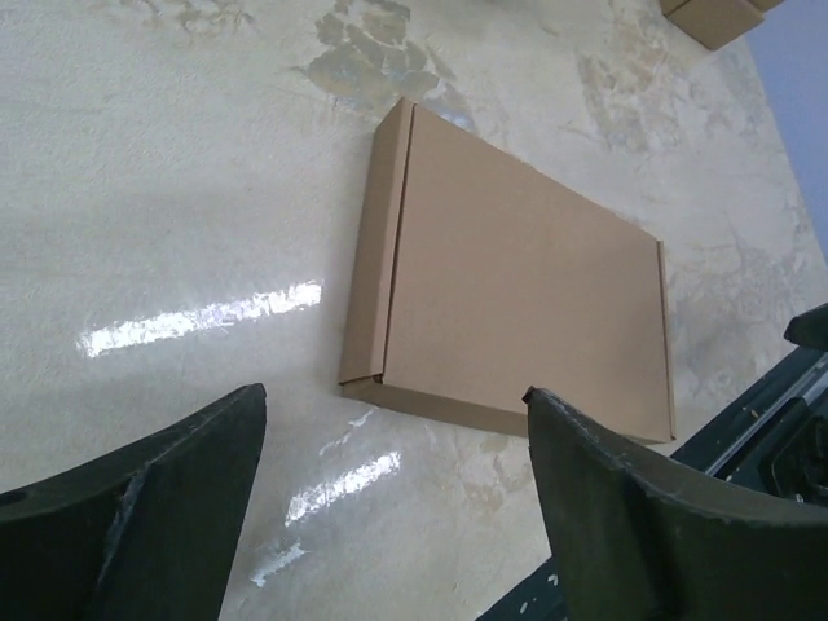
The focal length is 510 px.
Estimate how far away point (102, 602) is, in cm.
7.1
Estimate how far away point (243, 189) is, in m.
0.209
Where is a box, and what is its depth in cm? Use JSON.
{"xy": [498, 283], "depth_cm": 23.6}
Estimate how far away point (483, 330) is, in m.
0.224
